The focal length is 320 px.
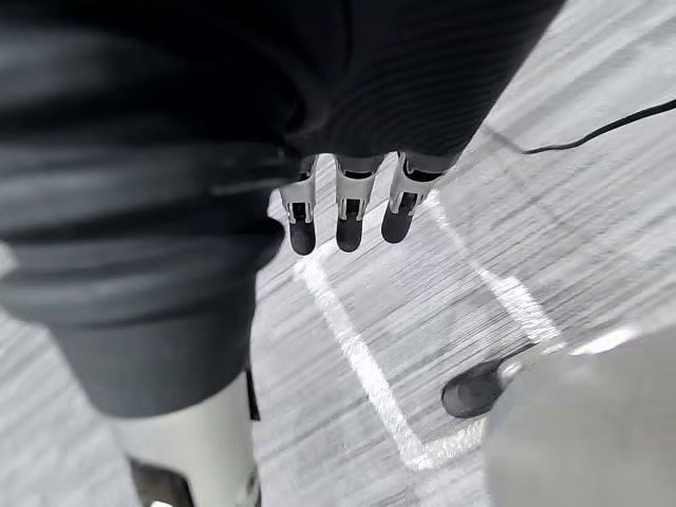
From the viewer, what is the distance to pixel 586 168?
20.71 inches

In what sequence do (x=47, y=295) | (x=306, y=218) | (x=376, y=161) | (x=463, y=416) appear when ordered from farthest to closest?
(x=463, y=416) > (x=306, y=218) > (x=376, y=161) > (x=47, y=295)

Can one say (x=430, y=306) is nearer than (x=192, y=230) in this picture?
No

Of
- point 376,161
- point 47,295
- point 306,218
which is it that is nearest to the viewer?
point 47,295

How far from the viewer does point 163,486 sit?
0.063m

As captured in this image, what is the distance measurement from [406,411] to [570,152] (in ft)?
1.707

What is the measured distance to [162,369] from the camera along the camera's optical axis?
5.5cm

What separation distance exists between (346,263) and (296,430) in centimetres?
32.0

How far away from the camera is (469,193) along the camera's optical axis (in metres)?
0.573

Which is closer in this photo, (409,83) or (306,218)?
(409,83)

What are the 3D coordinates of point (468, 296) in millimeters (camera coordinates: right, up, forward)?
(237, -52, 539)

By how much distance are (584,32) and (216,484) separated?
84.9 cm

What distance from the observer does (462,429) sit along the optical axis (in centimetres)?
50.1

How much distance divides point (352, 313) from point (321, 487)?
302mm

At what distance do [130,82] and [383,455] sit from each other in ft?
1.987

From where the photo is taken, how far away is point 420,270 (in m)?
0.569

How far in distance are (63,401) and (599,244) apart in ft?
3.864

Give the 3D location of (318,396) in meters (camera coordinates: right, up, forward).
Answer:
(-0.019, -0.238, 0.577)

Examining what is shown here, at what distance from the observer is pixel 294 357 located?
0.604 m

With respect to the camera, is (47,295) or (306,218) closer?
(47,295)

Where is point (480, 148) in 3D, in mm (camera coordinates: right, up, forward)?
(278, 216, 583)

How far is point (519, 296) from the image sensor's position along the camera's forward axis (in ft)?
1.697

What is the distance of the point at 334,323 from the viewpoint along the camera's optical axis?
0.594 metres
